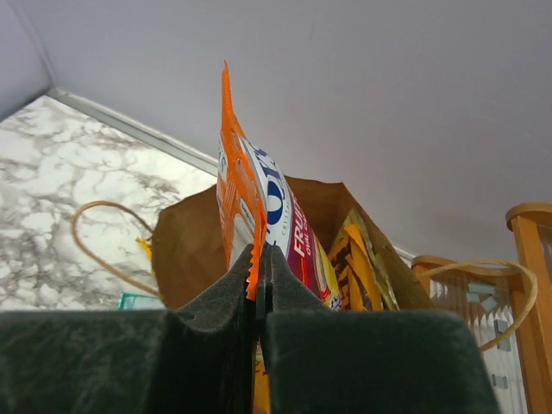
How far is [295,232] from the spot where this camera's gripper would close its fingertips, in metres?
0.026

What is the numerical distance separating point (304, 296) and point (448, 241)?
559 mm

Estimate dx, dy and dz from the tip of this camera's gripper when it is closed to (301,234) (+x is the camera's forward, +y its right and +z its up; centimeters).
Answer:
(2.7, 1.9, 0.5)

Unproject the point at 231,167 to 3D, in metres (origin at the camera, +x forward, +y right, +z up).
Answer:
(0.157, -0.021, 0.019)

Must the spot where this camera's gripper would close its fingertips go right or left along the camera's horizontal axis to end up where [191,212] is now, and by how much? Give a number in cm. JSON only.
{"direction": "left", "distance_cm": 9.1}

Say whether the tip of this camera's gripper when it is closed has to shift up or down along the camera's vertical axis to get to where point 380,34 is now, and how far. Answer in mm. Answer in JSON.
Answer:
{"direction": "up", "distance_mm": 218}

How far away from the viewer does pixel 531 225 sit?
0.315 m

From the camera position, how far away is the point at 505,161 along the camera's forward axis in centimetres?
42.1

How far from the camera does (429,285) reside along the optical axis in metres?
0.421

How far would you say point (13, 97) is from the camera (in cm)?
75.8

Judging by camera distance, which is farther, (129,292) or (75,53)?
(75,53)

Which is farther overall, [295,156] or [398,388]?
[295,156]

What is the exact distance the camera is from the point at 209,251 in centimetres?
43.6

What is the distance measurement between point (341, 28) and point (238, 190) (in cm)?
33.8

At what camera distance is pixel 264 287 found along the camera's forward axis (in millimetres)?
94

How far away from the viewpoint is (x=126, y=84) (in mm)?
686

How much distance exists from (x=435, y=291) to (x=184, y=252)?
12.28 inches

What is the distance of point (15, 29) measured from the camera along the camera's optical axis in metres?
0.693

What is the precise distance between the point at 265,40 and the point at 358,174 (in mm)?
249

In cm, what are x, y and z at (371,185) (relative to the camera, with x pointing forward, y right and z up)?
(56.1, 15.5, 3.9)

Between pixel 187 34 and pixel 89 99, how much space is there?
40.5cm

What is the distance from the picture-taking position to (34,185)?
2.099ft

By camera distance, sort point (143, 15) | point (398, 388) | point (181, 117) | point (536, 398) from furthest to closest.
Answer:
1. point (181, 117)
2. point (143, 15)
3. point (536, 398)
4. point (398, 388)

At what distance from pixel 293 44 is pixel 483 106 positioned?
0.246 meters

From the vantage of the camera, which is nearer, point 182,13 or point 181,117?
point 182,13

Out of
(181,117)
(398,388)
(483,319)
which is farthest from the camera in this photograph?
(181,117)

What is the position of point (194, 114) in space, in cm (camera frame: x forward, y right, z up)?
(65.2, -16.0, 18.1)
